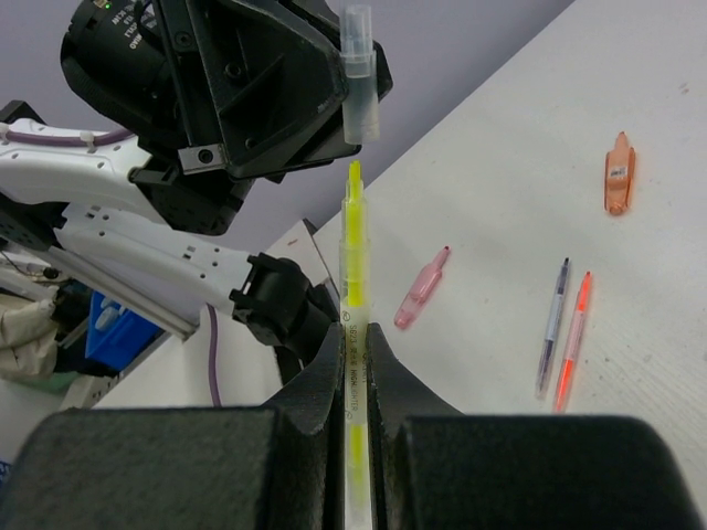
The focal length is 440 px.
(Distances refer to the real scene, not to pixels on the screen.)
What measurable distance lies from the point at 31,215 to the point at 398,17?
1.828 feet

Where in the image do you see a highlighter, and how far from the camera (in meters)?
(354, 265), 0.129 meters

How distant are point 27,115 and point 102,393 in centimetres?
255.2

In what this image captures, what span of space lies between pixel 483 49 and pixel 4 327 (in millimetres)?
1497

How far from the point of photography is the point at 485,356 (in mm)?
426

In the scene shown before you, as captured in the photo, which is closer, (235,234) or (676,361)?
(676,361)

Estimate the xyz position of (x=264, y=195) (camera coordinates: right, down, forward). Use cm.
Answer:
(-16.9, -13.1, 75.1)

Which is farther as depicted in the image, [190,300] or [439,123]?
[190,300]

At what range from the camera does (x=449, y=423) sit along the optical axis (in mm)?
34

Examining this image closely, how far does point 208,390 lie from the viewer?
675 mm

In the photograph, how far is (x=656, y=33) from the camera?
53.6cm

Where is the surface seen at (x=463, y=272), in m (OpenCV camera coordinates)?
(0.117, 0.000, 0.505)

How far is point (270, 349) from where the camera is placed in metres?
0.638

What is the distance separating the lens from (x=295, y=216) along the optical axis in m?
0.791

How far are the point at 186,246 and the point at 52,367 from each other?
1.306 meters

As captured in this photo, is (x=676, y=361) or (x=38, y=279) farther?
(x=38, y=279)

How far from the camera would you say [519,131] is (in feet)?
1.919

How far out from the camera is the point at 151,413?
0.035 m
